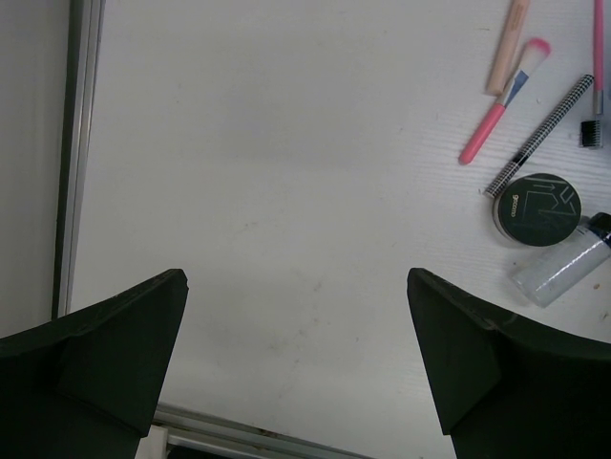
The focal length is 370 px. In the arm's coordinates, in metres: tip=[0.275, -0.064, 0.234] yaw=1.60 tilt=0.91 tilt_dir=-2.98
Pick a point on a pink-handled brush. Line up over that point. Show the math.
Pink-handled brush: at (537, 50)
Spot straight below the gripper: (343, 253)
Gap right in the picture ≈ 0.177 m
Gap up in the picture ≈ 0.180 m
Picture right, in the arm's axes = (cos(yaw), sin(yaw)) = (cos(1.60), sin(1.60)) = (-0.029, 1.000)
Picture up, in the arm's axes = (-sin(yaw), cos(yaw)) = (-1.000, -0.029)
Move = gap right × picture right + gap up × picture up = 0.177 × (-0.029, 1.000) + 0.180 × (-1.000, -0.029) = (-0.185, 0.172) m
New position = tip + move = (0.275, -0.064) + (-0.185, 0.172) = (0.090, 0.108) m
Distance to move = √((-0.185)² + 0.172²) = 0.253 m
Already lined up (within 0.02 m)? 0.253 ≥ 0.02, so no
